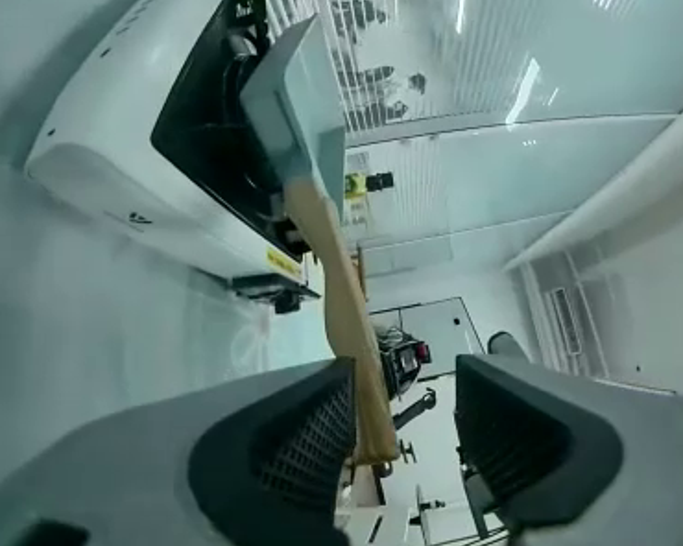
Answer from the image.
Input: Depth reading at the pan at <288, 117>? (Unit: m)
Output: 0.151 m or so.
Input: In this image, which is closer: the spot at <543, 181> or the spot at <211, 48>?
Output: the spot at <211, 48>
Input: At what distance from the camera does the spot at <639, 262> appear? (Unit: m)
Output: I'd estimate 1.694 m.
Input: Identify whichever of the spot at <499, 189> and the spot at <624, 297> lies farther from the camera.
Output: The spot at <624, 297> is deeper.
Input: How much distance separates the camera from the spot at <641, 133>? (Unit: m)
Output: Approximately 0.655 m.
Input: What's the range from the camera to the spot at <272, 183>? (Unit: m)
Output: I'd estimate 0.243 m.
